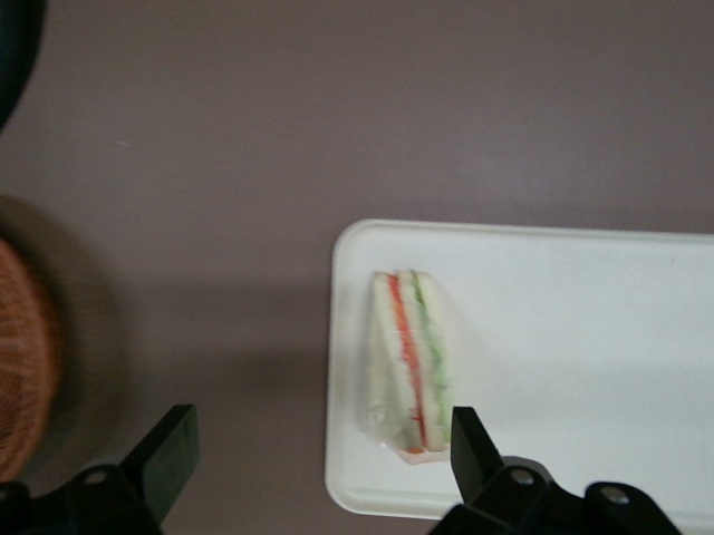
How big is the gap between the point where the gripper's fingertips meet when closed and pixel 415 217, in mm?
233

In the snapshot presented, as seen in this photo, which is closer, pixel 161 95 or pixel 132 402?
pixel 161 95

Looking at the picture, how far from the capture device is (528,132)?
353 millimetres

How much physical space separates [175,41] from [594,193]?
371 mm

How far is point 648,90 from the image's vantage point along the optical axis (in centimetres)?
34.4

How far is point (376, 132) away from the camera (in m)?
0.36

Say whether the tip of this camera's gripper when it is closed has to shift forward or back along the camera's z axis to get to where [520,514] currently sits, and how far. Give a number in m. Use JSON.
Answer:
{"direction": "back", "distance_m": 0.073}

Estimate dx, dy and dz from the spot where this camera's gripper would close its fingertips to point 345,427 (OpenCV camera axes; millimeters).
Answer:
(-1, 86, 223)

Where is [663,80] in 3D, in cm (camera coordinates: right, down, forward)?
(24.2, -15.4, 34.3)

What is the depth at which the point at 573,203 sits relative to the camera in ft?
1.17

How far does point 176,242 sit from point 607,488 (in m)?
0.36

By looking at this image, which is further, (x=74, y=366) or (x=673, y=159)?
(x=74, y=366)

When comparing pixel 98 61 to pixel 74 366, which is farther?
pixel 74 366

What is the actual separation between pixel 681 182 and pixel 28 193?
21.94 inches

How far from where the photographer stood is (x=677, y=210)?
352 mm

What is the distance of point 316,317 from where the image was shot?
381 millimetres

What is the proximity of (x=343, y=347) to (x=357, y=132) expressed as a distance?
0.604ft

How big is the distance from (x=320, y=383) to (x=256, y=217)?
15.8 cm

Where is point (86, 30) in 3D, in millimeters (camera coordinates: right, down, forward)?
(-232, -206, 364)

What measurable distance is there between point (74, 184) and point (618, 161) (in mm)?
465

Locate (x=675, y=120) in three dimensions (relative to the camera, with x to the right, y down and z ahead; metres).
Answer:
(0.253, -0.123, 0.346)

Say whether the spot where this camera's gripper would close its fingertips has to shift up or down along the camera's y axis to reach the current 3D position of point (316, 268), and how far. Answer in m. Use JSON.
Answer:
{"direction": "up", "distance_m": 0.057}

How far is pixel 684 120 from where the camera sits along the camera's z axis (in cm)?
34.5

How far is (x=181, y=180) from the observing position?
0.37 metres

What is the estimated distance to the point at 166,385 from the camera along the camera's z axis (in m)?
0.40
